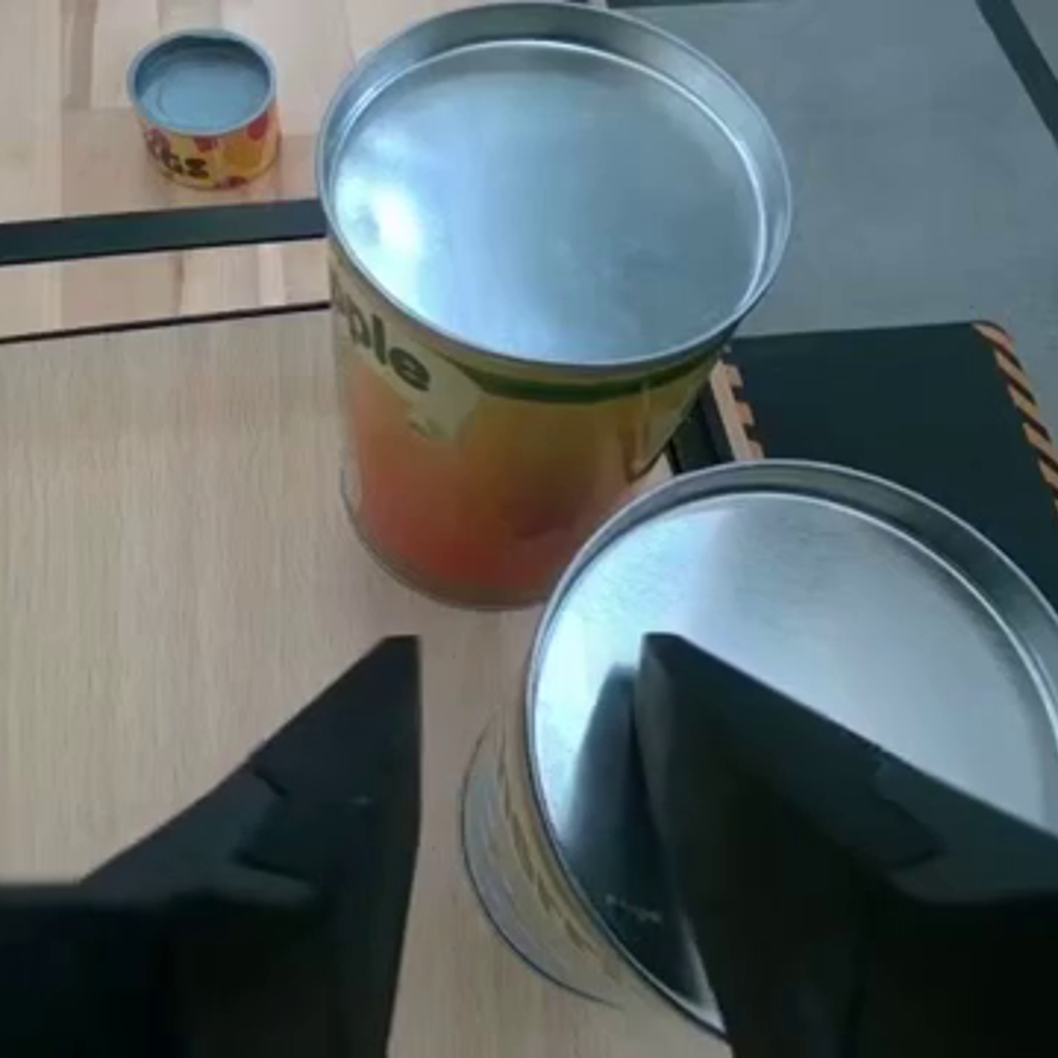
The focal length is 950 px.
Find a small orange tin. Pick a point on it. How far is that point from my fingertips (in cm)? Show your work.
Where the fingertips would meet: pixel (542, 691), depth ≈ 10.9 cm
Small orange tin: pixel (201, 77), depth ≈ 43.0 cm
Ahead = object depth - fingertip depth = 43.0 - 10.9 = 32.1 cm
Right of the fingertips ≈ -12.5 cm
Down from the fingertips ≈ -22.5 cm
Distance = √(ahead² + right² + down²) = √(32.1² + (-12.5)² + (-22.5)²) = 41.1 cm
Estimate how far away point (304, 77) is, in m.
0.46
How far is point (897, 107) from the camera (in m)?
1.68
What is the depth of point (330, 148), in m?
0.14
